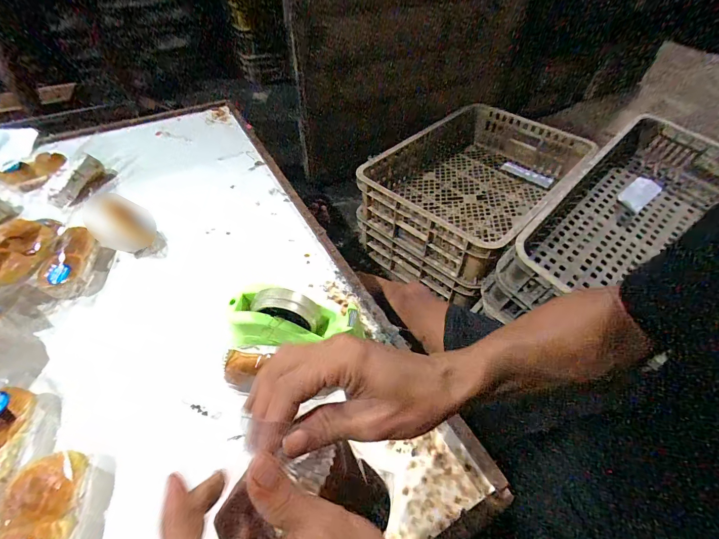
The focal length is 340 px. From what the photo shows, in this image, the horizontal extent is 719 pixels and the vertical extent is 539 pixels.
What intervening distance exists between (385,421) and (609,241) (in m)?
0.71

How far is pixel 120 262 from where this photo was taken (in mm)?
644

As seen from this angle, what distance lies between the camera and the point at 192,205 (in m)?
0.77

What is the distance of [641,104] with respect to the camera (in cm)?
124.4

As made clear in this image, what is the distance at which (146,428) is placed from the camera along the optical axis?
45.0cm

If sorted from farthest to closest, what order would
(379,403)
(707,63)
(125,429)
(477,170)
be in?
(707,63) > (477,170) > (125,429) > (379,403)

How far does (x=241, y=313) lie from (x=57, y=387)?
0.29m

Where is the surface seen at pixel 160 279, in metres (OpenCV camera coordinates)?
(-0.374, 0.018, 0.635)

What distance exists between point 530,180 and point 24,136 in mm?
1421

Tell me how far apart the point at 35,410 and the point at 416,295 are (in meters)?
0.57

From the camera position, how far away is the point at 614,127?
129.4cm

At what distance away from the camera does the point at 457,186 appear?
1.02 m

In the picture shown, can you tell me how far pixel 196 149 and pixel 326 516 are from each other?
969 mm

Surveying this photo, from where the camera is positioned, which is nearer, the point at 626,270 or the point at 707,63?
the point at 626,270

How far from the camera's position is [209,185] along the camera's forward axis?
0.81 m

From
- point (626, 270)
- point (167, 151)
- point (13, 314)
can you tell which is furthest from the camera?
point (167, 151)

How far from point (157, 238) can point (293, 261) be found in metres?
0.29

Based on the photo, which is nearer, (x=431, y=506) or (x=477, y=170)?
(x=431, y=506)

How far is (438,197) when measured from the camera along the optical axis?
3.261 ft

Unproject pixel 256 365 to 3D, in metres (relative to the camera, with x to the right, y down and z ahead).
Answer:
(-0.133, 0.125, 0.438)

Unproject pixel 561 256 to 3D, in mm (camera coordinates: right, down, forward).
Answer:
(396, -26, 665)

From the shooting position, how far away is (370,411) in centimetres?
20.4

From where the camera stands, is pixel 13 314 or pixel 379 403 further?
pixel 13 314
